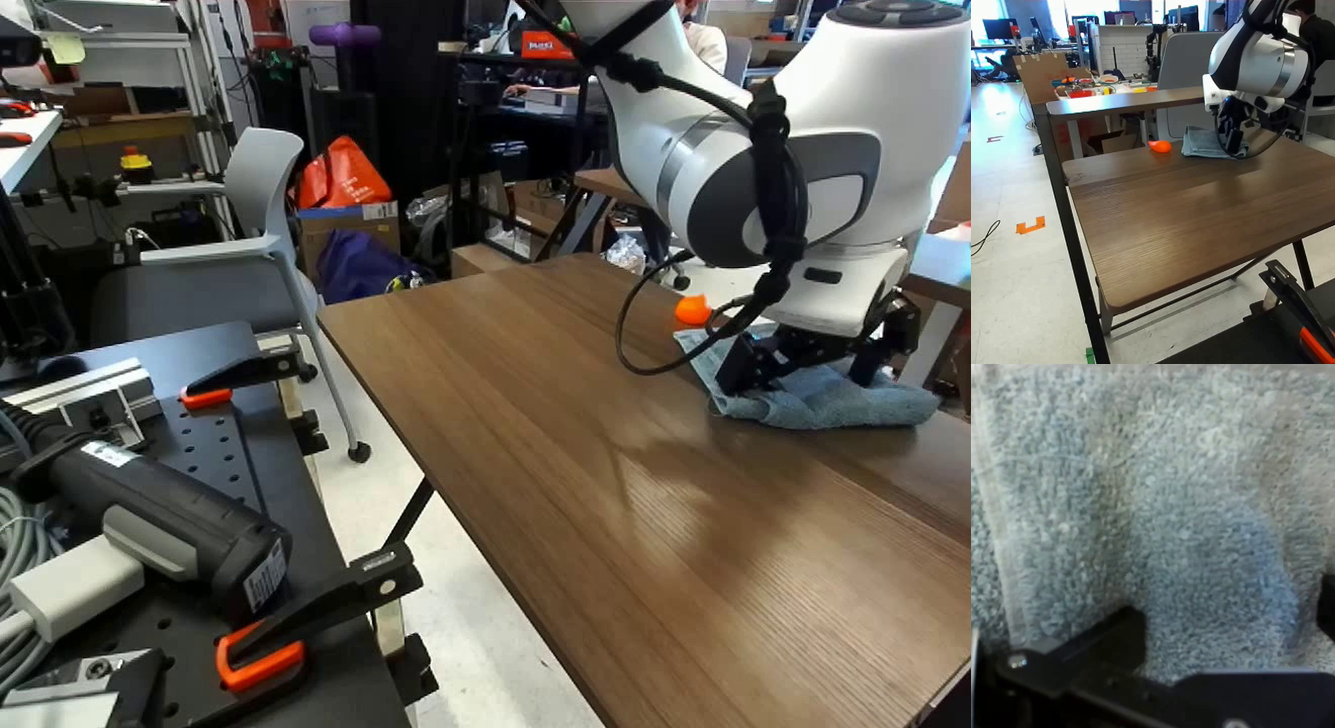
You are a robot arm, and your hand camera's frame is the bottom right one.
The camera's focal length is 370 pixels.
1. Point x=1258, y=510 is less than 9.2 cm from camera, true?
No
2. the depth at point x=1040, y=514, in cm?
12.3 cm
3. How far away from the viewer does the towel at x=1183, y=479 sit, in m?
0.130 m
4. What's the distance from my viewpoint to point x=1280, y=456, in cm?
13.5 cm
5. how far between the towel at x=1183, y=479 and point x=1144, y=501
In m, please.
0.016 m
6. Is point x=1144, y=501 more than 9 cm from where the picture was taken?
Yes
